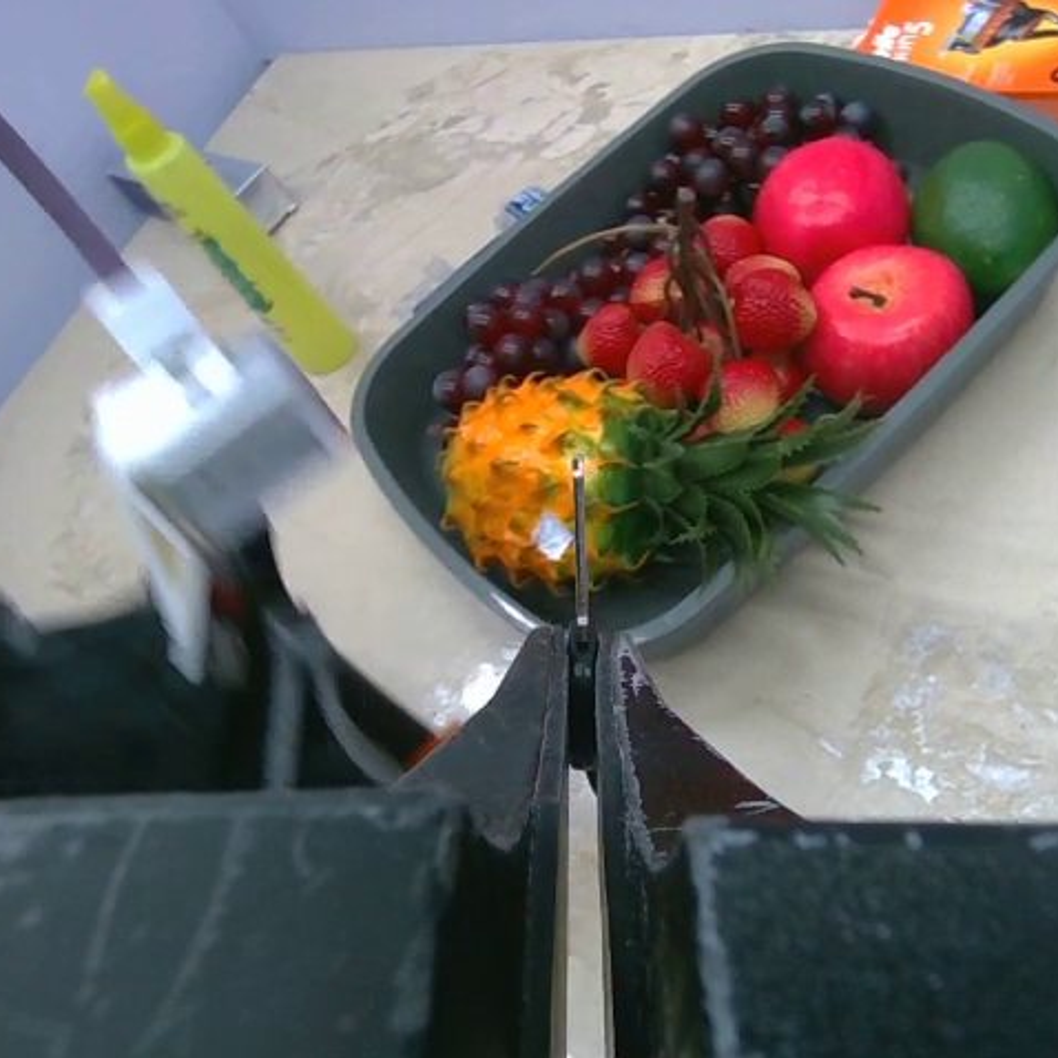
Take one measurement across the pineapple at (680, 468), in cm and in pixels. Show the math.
Actual span ~ 17.2 cm
Opposite edges: (447, 493), (848, 451)
Span in the image = sqrt((848 - 447)**2 + (493 - 451)**2) = 403 px
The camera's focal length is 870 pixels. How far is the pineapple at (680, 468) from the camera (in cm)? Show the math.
Distance = focal length * actual span / span in the image = 870 * 17.2 / 403 = 37.1 cm
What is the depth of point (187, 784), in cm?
20.7
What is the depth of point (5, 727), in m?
0.20
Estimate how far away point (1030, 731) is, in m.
0.34
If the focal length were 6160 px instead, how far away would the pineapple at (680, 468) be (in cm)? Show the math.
Distance = focal length * actual span / span in the image = 6160 * 17.2 / 403 = 262.9 cm
